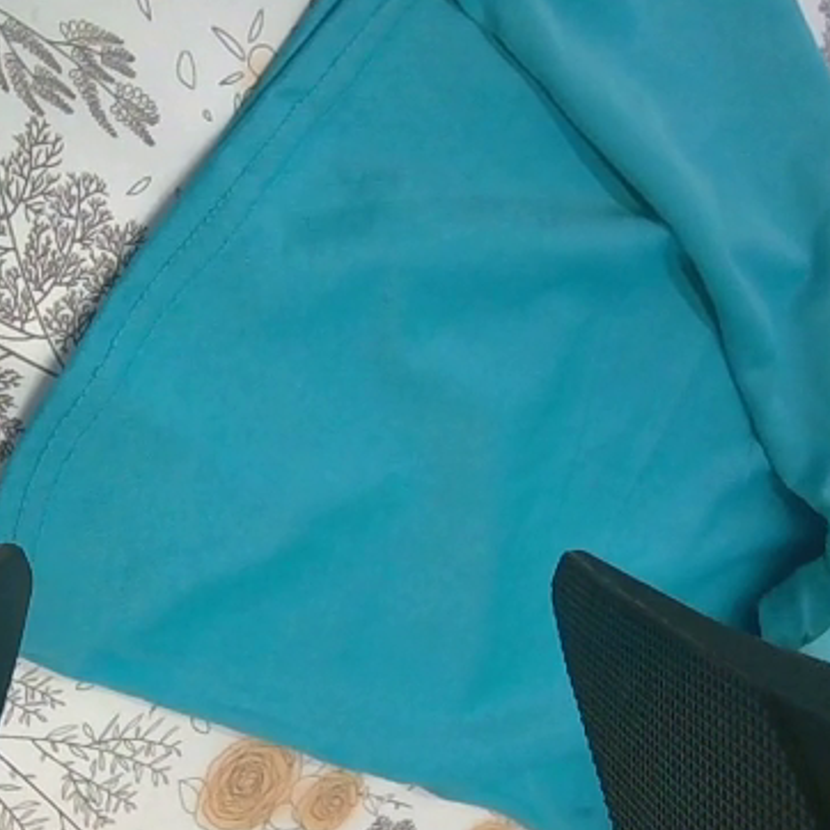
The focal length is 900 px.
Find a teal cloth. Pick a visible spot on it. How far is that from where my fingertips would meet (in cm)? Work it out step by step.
Where the fingertips would meet: pixel (283, 569), depth ≈ 14.9 cm
Teal cloth: pixel (526, 280), depth ≈ 29.9 cm
Ahead = object depth - fingertip depth = 29.9 - 14.9 = 15.0 cm
Right of the fingertips ≈ 7.9 cm
Down from the fingertips ≈ -7.8 cm
Total distance = √(ahead² + right² + down²) = √(15.0² + 7.9² + (-7.8)²) = 18.7 cm
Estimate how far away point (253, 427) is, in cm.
26.3
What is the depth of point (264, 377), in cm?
26.0
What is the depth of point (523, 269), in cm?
29.6
